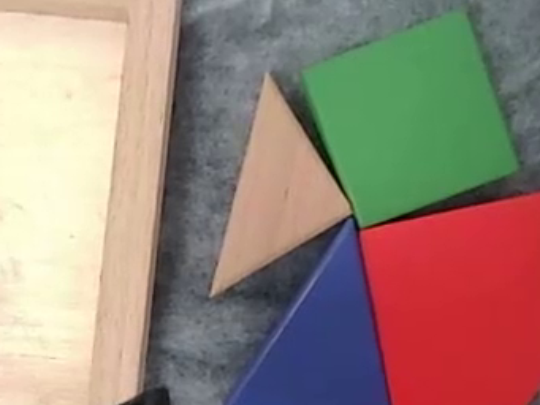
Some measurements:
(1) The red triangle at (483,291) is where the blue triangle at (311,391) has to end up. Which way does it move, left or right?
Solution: Right
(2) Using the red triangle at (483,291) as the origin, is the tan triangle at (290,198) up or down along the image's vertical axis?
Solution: Up
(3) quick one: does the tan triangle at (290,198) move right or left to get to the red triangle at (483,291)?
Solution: Right
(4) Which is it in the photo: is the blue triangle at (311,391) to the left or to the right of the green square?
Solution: Left
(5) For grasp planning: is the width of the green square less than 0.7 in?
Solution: No
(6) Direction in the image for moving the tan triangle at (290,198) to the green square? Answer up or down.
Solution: Up
